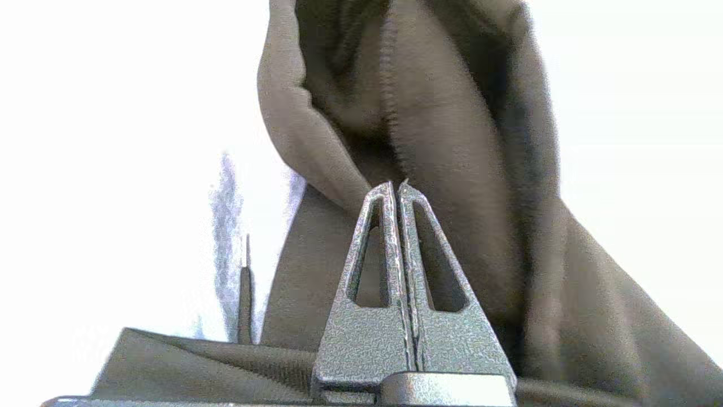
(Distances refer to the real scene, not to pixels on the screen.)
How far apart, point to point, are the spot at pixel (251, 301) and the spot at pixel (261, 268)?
~17 mm
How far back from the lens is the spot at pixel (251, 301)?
~187 mm
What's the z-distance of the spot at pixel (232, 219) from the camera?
~201 mm
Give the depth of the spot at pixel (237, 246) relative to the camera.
~197 mm
